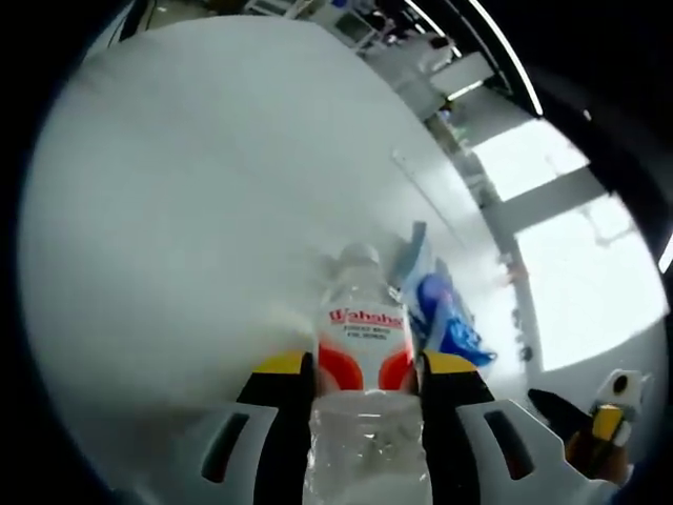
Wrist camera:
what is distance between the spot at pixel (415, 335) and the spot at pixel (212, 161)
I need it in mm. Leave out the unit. 253
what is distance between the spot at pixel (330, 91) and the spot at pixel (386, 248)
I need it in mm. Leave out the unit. 285
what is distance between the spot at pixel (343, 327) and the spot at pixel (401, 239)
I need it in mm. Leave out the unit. 200
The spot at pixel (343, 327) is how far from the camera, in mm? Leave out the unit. 98
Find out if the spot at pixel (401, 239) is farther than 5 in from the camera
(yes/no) Yes.
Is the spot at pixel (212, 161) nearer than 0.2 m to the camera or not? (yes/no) Yes.
